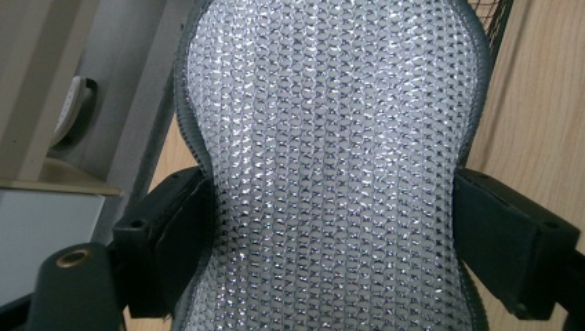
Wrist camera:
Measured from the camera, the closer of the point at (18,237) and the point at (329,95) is the point at (329,95).
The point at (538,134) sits 0.230 m from the camera.
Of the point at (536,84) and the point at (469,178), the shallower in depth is the point at (469,178).
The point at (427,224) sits 0.082 m from the camera.
